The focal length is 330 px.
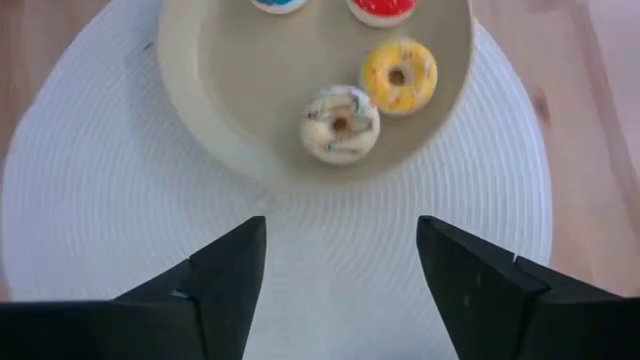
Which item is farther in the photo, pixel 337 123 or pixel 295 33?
pixel 295 33

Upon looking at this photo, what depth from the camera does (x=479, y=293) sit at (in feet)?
0.255

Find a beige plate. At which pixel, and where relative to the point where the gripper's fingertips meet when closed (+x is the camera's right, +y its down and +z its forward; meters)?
(200, 69), offset (-0.091, -0.094, 0.111)

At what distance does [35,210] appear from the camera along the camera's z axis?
0.731 feet

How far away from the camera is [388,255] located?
0.699 feet

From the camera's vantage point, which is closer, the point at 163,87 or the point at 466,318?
the point at 466,318

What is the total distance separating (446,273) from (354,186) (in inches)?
4.99

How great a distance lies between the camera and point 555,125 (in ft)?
0.718

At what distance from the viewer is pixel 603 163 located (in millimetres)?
216

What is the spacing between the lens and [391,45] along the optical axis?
0.202 meters

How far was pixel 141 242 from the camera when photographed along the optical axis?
219 millimetres

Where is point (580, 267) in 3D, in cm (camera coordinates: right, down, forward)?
(17.1, 5.7, 21.1)

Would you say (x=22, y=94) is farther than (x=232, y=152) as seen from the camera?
Yes

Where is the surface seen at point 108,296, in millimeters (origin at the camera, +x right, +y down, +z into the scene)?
(-141, 78, 217)

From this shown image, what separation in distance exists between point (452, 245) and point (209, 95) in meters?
0.186

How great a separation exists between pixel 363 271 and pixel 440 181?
7.8 centimetres

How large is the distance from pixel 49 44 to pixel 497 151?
325 mm

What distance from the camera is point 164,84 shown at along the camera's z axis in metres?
0.205
